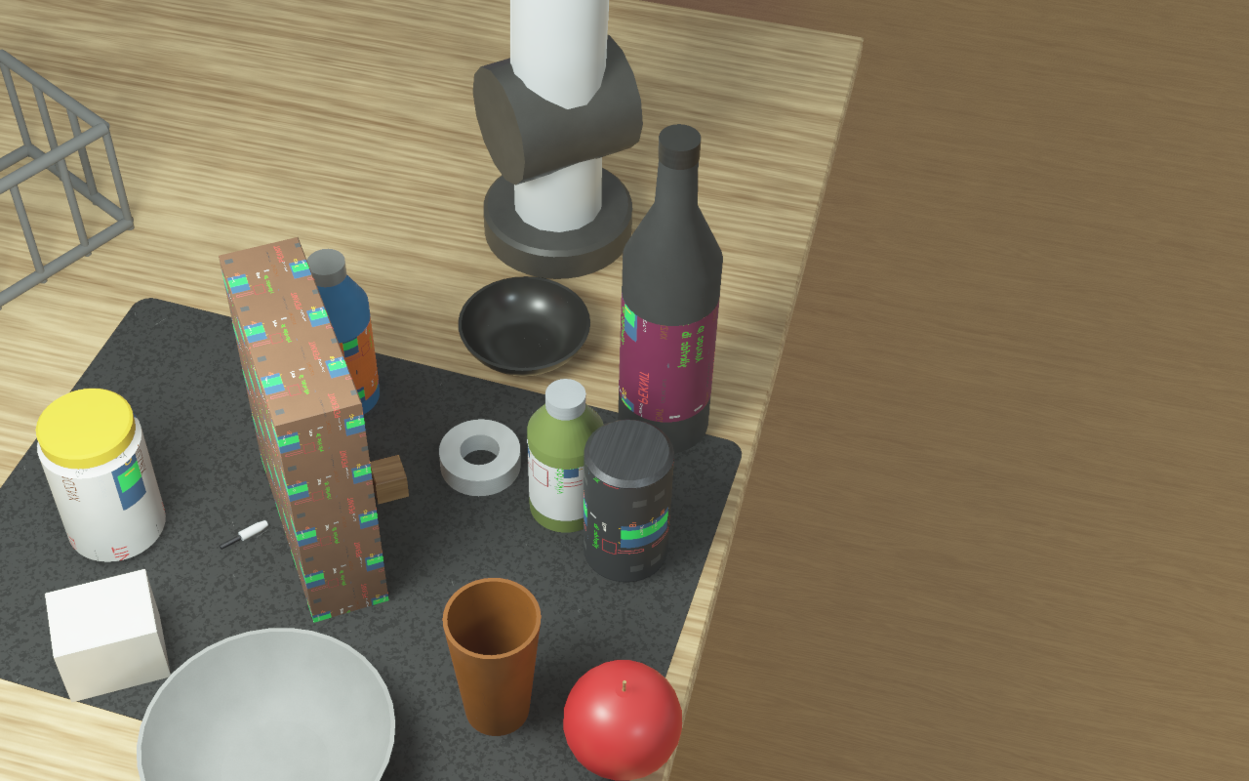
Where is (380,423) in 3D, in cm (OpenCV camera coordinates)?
(-20.3, 2.7, 140.7)

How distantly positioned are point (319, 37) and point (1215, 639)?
1.28 meters

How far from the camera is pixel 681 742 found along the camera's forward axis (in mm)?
1961

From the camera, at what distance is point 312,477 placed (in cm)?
115.5

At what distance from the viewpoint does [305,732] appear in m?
1.20

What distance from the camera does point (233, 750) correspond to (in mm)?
1193

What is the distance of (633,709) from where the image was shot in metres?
1.14

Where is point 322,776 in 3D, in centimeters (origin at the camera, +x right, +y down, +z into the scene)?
(-21.1, 26.9, 118.0)

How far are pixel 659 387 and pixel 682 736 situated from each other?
754mm

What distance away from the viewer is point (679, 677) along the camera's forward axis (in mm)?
1248

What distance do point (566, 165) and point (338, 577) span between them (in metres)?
0.42

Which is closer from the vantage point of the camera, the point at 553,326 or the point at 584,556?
the point at 584,556

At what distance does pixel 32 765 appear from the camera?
46.71 inches

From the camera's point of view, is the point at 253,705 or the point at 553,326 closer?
the point at 253,705

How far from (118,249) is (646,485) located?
61.1 cm

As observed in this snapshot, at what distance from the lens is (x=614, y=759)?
1.14 metres

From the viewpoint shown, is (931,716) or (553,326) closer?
(553,326)

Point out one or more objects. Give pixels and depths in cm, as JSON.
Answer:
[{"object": "box", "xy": [306, 427], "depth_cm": 111.7}, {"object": "can", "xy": [626, 499], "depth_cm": 122.4}]
